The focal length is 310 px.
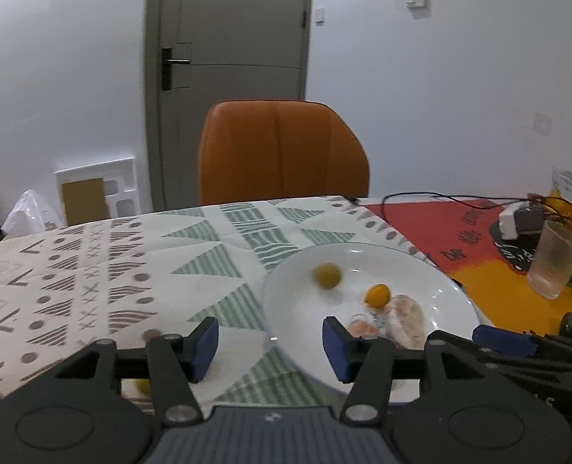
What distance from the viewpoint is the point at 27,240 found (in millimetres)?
363

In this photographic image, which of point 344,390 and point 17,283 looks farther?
point 17,283

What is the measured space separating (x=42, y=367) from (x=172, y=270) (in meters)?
0.18

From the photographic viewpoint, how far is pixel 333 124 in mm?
817

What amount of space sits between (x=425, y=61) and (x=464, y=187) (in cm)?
45.6

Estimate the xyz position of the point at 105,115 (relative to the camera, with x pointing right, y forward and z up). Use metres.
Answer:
(-0.911, 1.299, 0.617)

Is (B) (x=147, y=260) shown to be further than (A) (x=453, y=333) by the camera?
Yes

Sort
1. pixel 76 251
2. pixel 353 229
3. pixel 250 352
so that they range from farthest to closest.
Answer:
1. pixel 353 229
2. pixel 76 251
3. pixel 250 352

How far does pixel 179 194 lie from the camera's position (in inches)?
65.11

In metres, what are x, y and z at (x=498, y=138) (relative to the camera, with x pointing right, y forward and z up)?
(0.605, 0.695, 0.275)

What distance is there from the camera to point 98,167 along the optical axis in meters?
1.37

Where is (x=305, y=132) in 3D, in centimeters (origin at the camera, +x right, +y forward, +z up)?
(5.5, 80.3, 27.1)

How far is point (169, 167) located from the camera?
1567mm

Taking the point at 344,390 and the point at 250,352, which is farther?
the point at 250,352

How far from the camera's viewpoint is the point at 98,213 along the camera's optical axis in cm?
142.9

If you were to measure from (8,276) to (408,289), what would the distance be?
1.661ft

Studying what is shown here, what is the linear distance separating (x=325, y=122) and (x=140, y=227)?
23.18 inches

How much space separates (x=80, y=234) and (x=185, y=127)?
1268 mm

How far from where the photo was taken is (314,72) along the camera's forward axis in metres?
1.55

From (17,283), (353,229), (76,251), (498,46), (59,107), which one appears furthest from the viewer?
(59,107)

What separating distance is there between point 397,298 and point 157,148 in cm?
153.3

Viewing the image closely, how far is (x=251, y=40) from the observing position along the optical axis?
1.42 meters

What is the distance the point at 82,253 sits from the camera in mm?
348
